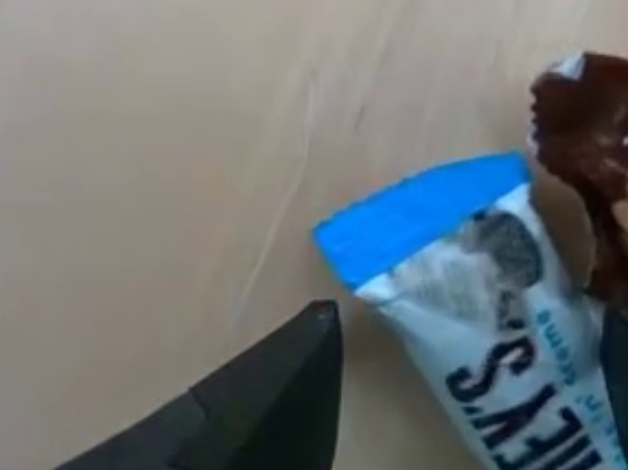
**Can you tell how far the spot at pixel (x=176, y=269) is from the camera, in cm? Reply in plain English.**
It's about 11.4 cm away.

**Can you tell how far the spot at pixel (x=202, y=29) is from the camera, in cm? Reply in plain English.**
It's about 11.4 cm away.

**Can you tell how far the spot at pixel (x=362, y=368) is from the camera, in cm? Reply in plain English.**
It's about 11.5 cm away.

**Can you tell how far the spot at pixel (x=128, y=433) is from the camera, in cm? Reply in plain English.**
It's about 6.9 cm away.

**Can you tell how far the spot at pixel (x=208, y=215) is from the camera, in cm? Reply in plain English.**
It's about 11.4 cm away.

